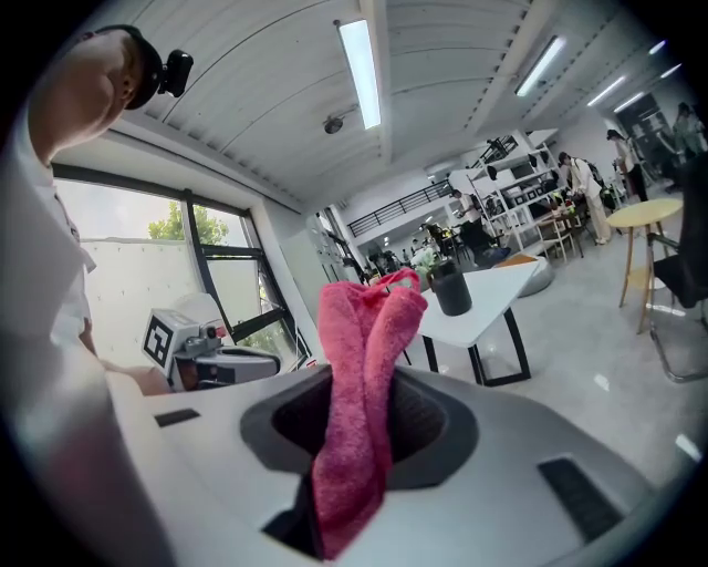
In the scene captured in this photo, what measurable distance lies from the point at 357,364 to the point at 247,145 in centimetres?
237.7

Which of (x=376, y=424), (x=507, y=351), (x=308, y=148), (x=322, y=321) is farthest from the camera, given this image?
(x=308, y=148)

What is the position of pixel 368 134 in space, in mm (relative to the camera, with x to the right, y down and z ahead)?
(121, -2197, 2011)

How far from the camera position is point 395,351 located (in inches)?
3.55

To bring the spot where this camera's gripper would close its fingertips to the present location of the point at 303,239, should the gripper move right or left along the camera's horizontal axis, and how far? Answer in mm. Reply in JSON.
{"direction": "left", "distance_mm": 680}

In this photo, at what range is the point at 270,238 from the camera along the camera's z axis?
199.8 cm

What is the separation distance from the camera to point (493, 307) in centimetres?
52.3

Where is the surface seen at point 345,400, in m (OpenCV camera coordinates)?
(-0.008, 0.064, 0.079)

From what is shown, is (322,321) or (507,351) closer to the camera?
(322,321)

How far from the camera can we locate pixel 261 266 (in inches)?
78.45

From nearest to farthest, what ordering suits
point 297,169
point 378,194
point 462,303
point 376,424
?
point 376,424, point 462,303, point 297,169, point 378,194

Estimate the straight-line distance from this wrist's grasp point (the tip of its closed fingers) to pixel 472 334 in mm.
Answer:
510

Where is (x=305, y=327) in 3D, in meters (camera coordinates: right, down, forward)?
(-0.708, 0.586, 2.056)

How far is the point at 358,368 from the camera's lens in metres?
0.088

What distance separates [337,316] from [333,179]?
11.148 feet

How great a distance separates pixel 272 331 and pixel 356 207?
426.2 centimetres

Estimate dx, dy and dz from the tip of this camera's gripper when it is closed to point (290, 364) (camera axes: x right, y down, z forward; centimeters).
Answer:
(-87.9, 99.2, 177.9)

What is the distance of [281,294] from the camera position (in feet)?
6.753

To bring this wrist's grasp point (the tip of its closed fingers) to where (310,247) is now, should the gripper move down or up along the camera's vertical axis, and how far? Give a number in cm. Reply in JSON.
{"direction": "up", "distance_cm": 46.3}

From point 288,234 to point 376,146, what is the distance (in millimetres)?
2067

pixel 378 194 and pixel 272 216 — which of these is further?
pixel 378 194

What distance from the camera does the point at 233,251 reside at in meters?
1.594

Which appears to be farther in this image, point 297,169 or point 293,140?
point 297,169

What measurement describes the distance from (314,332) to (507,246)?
3.383 meters

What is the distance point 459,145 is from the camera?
2.496m

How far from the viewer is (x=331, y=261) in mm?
2270

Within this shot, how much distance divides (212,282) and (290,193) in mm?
2160
